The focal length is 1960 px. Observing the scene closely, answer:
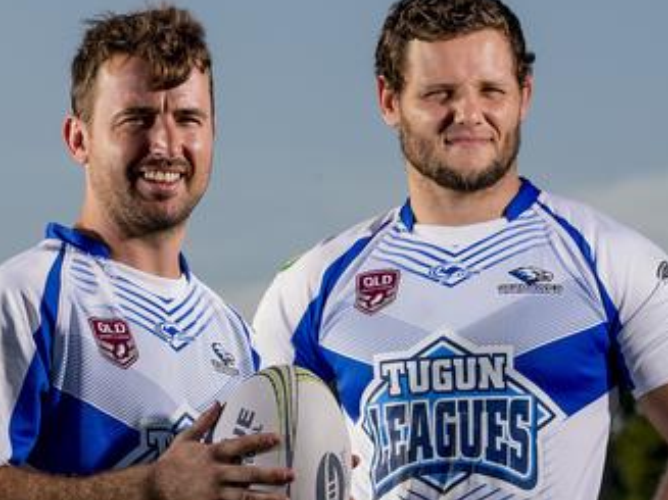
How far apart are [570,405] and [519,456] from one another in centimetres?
25

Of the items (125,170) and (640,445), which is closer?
(125,170)

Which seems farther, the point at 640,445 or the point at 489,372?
the point at 640,445

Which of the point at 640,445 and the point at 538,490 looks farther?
the point at 640,445

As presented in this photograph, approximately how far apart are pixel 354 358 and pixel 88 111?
1196 mm

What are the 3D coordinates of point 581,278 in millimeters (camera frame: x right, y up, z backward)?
(821, -95, -6484)

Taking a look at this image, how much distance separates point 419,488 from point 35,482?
1.32 meters

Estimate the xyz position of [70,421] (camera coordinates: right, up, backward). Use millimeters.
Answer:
(-793, -516, -5900)

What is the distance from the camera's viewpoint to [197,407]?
238 inches

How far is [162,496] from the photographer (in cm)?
562

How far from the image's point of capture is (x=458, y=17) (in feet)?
21.6

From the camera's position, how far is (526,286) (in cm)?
648

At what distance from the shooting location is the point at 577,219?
6.65 meters

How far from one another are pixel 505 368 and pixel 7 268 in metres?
1.64

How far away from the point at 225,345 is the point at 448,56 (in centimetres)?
122

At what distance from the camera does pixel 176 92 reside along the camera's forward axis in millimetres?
6205

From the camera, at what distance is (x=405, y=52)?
6.66 m

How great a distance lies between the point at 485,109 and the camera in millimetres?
6462

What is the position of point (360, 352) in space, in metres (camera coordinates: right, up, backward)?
(0.09, -0.34, -6.51)

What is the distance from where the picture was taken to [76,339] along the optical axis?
19.5ft

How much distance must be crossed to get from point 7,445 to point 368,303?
1430mm
